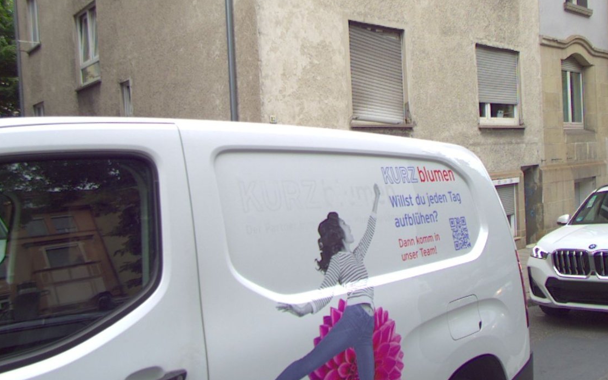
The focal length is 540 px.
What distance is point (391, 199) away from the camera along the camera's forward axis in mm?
2389

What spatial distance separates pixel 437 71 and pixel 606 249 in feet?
16.8

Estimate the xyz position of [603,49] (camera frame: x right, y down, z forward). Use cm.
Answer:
(840, -383, 1565)

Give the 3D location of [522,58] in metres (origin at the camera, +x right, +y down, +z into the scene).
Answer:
(5.02, -2.92, 12.75)

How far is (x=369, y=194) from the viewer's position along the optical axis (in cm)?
214

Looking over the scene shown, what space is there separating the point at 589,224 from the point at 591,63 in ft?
34.1

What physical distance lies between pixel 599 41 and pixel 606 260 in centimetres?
1183

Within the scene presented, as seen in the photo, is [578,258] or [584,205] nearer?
[578,258]

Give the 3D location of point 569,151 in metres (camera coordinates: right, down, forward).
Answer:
(6.78, -0.97, 14.28)

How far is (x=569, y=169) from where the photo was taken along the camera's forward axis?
45.9ft

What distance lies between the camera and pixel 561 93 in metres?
14.0

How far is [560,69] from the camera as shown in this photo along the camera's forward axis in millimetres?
13942

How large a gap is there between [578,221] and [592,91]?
995 centimetres

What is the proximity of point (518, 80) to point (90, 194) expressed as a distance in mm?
12704

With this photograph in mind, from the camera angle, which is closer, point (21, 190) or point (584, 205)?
point (21, 190)

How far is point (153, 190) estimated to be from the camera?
65.9 inches

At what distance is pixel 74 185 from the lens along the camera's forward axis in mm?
1450

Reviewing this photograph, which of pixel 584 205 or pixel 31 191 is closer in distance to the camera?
pixel 31 191

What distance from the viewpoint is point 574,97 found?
54.7 ft

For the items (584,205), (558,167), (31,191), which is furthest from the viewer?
(558,167)

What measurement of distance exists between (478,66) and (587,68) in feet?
19.8

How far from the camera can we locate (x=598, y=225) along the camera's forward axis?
662 centimetres

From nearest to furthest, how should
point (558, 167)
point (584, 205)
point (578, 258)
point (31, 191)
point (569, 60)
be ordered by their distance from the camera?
point (31, 191) → point (578, 258) → point (584, 205) → point (558, 167) → point (569, 60)
